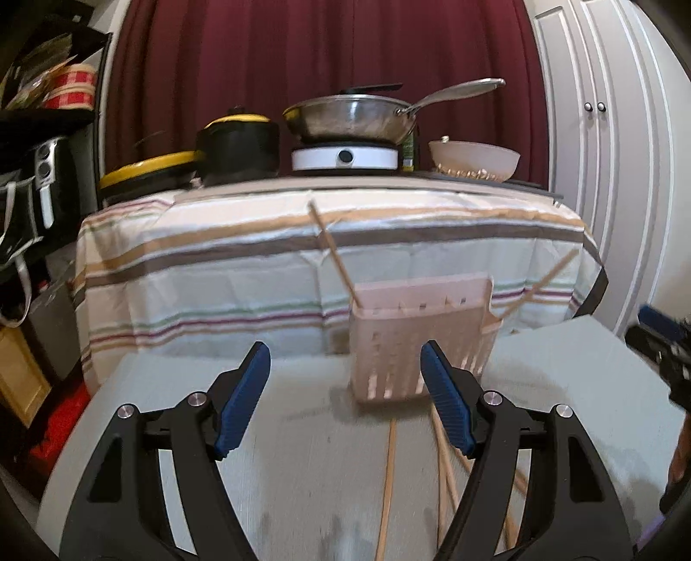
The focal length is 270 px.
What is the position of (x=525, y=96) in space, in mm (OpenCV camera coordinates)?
(653, -662, 628)

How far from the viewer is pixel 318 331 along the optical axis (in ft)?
1.58

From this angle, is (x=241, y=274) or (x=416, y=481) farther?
(x=241, y=274)

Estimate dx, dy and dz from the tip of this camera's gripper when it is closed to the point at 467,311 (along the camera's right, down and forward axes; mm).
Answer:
(122, -2, 116)

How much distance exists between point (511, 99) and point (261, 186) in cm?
94.6

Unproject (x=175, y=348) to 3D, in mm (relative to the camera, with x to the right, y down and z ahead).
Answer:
(-357, 145, 461)

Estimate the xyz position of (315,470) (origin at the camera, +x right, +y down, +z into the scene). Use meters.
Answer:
(-0.031, 0.194, 0.217)

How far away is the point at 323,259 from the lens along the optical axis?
16.85 inches

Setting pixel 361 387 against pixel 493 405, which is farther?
pixel 361 387

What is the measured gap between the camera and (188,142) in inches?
29.30

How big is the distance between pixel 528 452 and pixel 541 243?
0.42 m

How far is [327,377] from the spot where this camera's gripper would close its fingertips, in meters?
0.24

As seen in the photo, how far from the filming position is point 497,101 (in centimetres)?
75.0

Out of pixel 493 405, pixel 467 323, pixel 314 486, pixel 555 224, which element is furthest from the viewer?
pixel 555 224

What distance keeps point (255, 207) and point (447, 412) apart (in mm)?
422

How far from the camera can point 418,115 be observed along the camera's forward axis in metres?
0.81

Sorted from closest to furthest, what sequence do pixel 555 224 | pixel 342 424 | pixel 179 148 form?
pixel 342 424, pixel 555 224, pixel 179 148

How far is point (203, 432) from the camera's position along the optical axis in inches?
2.38

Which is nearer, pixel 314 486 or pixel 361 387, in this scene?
pixel 314 486

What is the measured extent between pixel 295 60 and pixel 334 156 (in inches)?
22.86

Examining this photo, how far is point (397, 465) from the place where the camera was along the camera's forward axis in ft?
0.72

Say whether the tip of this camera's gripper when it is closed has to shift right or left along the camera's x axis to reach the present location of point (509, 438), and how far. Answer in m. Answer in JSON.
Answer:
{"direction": "right", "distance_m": 0.046}

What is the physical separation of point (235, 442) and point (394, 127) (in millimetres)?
571

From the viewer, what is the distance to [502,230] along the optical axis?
0.43m

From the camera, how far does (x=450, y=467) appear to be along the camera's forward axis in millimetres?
204

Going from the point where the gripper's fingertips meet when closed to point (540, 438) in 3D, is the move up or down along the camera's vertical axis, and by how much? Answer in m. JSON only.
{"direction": "down", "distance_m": 0.017}

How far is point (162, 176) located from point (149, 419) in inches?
24.78
